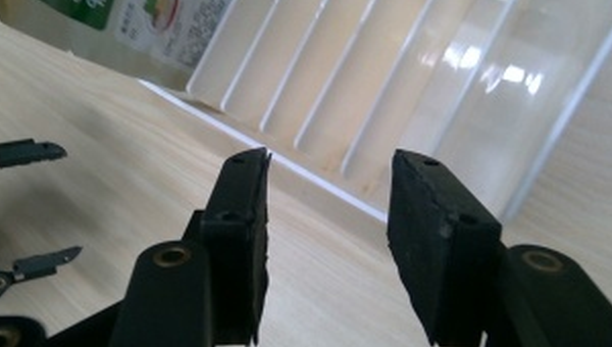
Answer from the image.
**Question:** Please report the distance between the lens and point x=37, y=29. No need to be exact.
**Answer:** around 139 mm

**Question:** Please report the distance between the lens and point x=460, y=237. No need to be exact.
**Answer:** around 72 mm

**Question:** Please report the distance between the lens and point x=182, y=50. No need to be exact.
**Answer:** around 214 mm

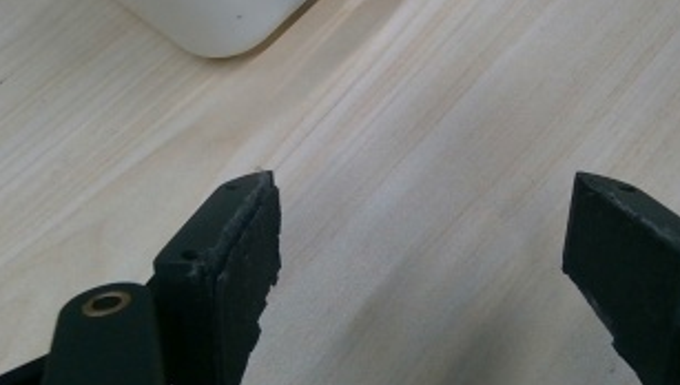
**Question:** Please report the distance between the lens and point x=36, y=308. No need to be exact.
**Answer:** around 159 mm

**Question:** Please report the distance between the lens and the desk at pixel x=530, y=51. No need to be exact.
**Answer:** around 155 mm

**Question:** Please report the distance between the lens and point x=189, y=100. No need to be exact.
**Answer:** around 180 mm

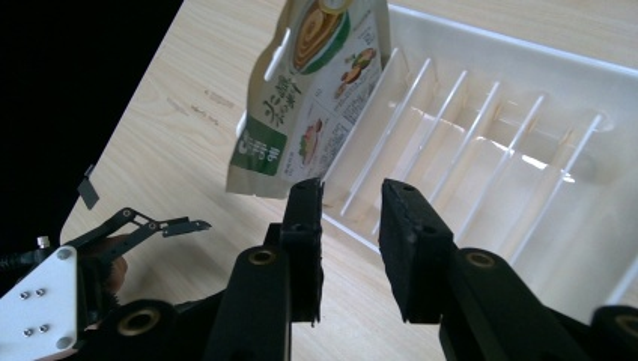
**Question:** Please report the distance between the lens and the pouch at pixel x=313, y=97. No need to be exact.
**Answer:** around 184 mm

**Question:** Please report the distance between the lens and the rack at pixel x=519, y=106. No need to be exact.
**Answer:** around 219 mm

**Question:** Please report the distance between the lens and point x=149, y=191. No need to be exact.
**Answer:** around 394 mm

